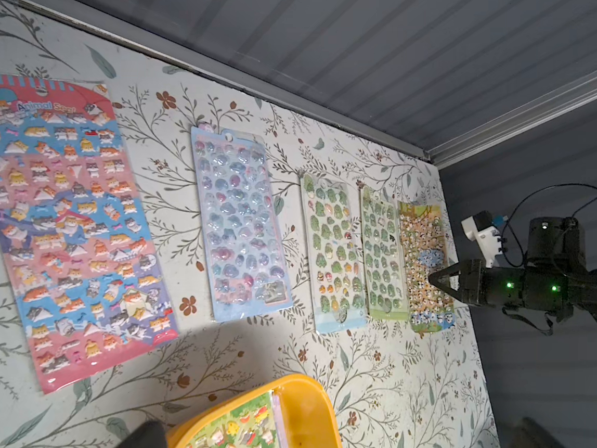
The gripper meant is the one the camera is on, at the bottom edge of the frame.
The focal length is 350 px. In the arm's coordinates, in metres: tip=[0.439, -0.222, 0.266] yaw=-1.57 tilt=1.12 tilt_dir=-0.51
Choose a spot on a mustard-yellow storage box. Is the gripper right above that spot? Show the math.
Mustard-yellow storage box: at (318, 446)
Where the gripper would land: (93, 423)
Gap right in the picture ≈ 0.178 m
Gap up in the picture ≈ -0.021 m
Picture right, in the arm's axes = (cos(yaw), sin(yaw)) = (cos(-1.57), sin(-1.57)) = (0.001, -1.000)
Picture up, in the arm's axes = (-sin(yaw), cos(yaw)) = (1.000, 0.001)
Move = gap right × picture right + gap up × picture up = 0.178 × (0.001, -1.000) + (-0.021) × (1.000, 0.001) = (-0.021, -0.178) m
New position = tip + move = (0.439, -0.222) + (-0.021, -0.178) = (0.418, -0.400) m
Distance to move = √((-0.021)² + (-0.178)²) = 0.179 m
Lined up (within 0.02 m)? 0.179 ≥ 0.02, so no
